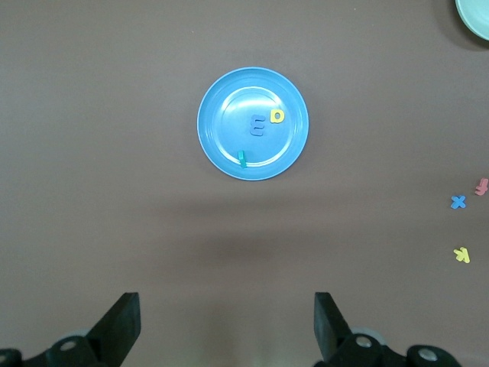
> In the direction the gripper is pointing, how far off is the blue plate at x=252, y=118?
388 mm.
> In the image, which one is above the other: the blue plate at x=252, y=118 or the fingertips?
The blue plate at x=252, y=118.
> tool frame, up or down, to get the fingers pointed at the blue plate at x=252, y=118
Up.
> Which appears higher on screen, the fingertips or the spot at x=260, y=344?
The fingertips.
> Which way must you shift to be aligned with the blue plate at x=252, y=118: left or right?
Right.
